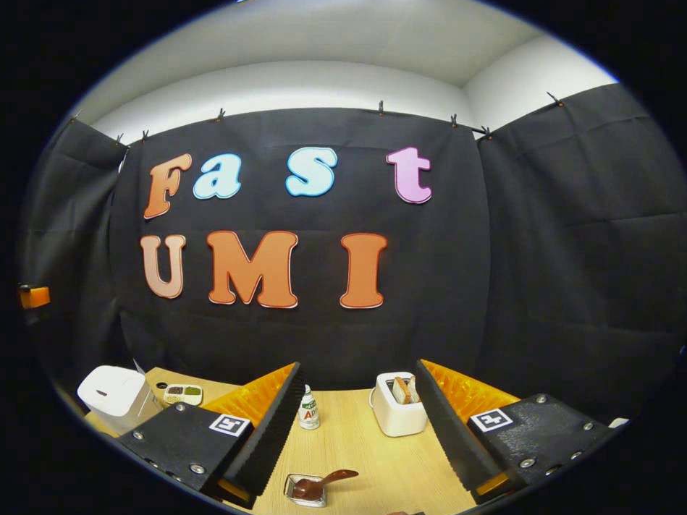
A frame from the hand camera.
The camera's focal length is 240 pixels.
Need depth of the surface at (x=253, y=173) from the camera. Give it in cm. 82.8 cm
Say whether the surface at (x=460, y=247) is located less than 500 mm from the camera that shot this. nope
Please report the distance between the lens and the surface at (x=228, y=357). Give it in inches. 32.2 in
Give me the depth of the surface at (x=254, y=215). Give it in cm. 82.6 cm
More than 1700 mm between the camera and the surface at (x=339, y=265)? nope
